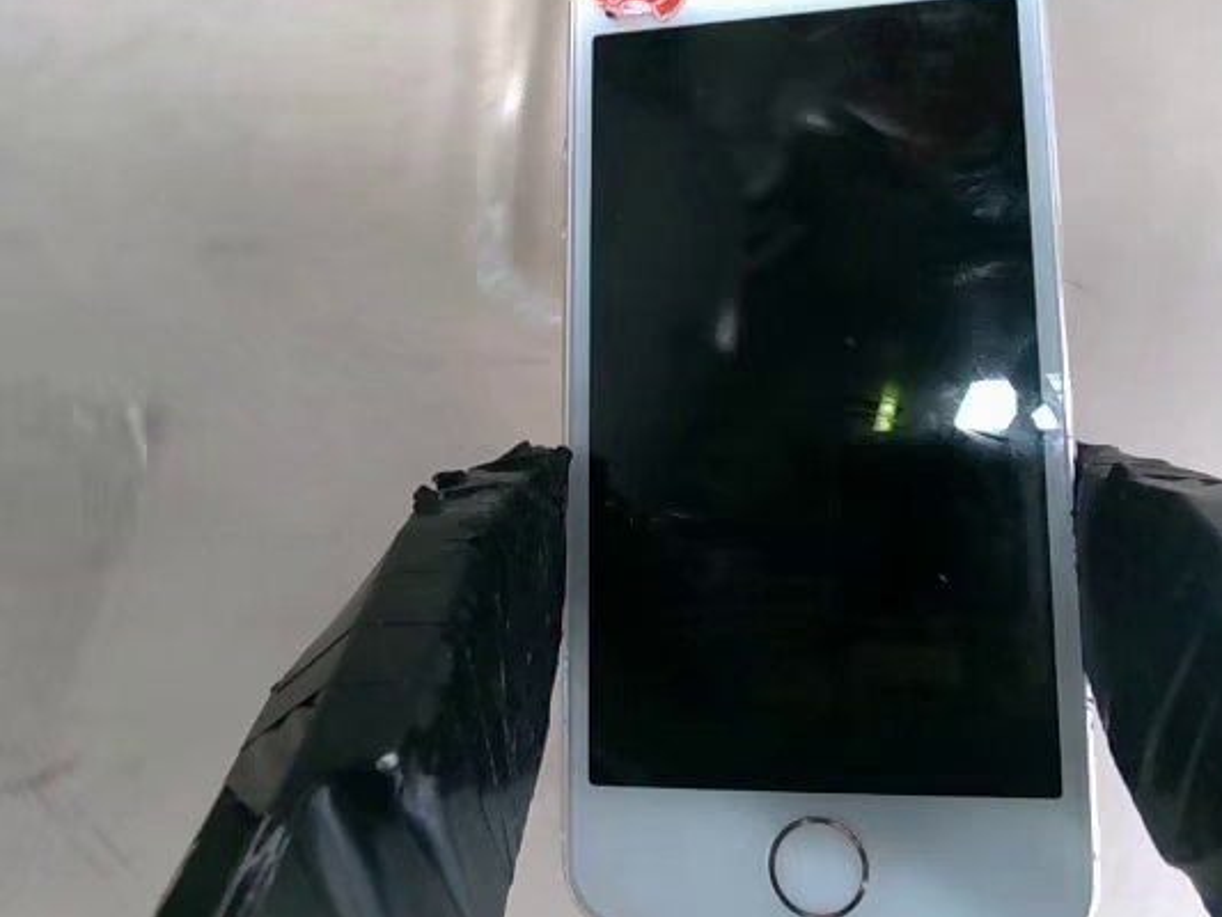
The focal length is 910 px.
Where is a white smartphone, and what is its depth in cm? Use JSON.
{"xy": [812, 409], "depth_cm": 9.6}
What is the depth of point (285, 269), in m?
0.115
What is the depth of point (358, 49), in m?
0.115
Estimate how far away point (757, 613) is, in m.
0.093
